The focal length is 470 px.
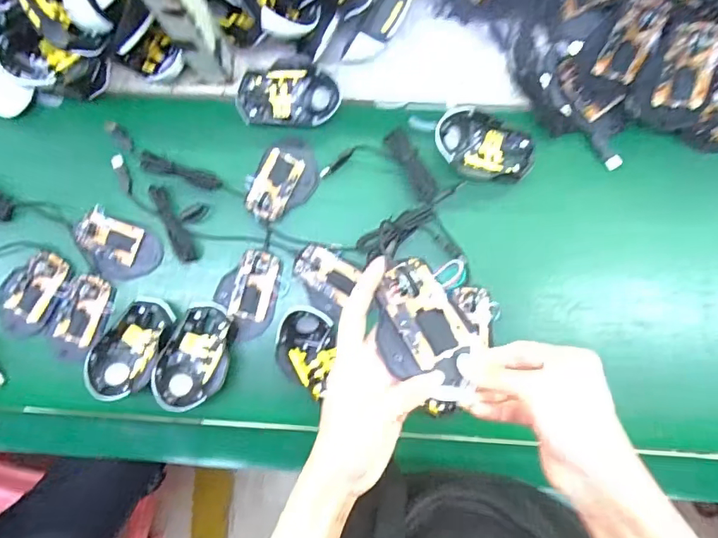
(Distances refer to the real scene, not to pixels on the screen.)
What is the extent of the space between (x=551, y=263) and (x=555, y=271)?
0.035 feet

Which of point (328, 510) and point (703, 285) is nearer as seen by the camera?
point (328, 510)

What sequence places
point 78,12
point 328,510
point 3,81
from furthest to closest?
1. point 3,81
2. point 78,12
3. point 328,510

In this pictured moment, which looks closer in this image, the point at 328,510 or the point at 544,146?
the point at 328,510

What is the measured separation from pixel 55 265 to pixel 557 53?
2.165 feet

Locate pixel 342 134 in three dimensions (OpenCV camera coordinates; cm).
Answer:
(-2.1, -17.1, 60.2)

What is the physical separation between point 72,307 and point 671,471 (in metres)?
0.785

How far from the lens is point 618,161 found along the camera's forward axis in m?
0.573

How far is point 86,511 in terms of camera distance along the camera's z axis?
68.7 centimetres

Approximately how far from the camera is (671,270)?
57.5 cm

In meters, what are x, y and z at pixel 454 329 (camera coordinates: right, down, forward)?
(0.074, 0.047, 0.373)

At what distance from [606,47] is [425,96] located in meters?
0.201

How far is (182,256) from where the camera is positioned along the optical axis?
0.572 meters

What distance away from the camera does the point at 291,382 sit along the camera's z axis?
552 millimetres

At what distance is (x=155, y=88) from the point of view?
58.6cm

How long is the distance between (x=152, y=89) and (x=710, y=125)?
0.661 meters

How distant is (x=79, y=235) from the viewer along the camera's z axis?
1.826 ft

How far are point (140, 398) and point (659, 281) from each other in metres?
0.633

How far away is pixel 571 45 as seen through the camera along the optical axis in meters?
0.582

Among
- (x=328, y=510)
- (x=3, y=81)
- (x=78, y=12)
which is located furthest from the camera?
(x=3, y=81)

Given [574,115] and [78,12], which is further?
[574,115]

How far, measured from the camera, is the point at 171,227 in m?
0.567

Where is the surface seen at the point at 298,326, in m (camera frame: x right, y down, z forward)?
(-0.072, 0.069, 0.560)
